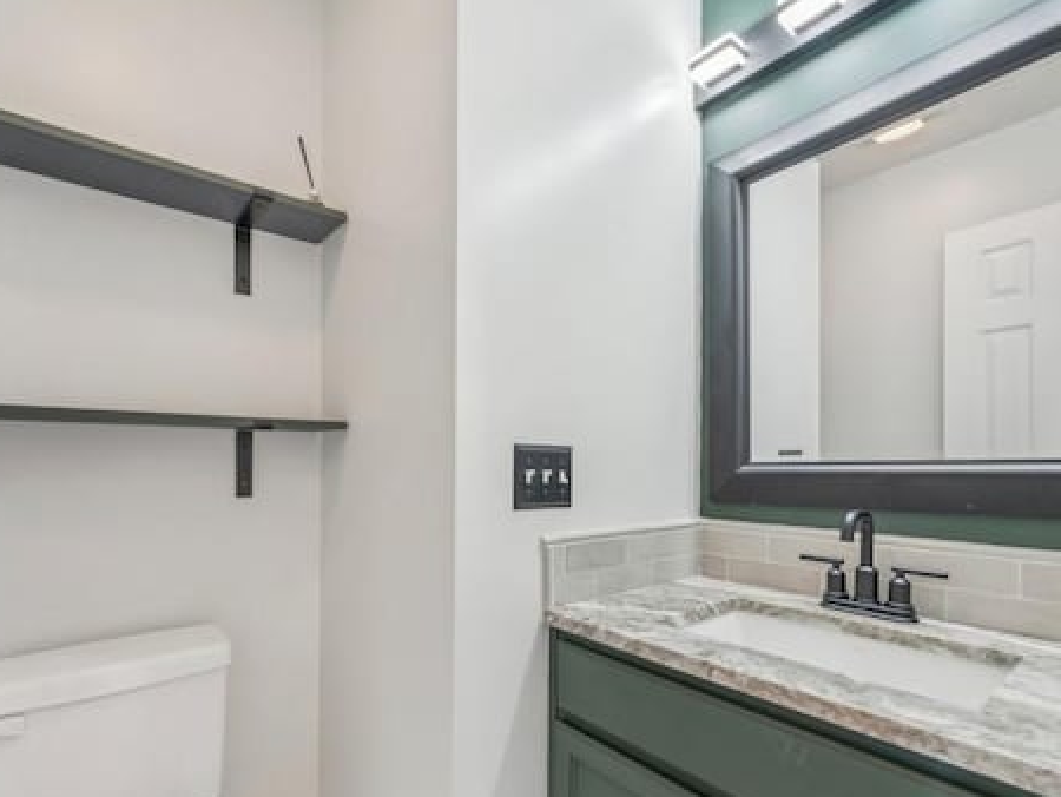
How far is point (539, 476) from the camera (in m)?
1.22
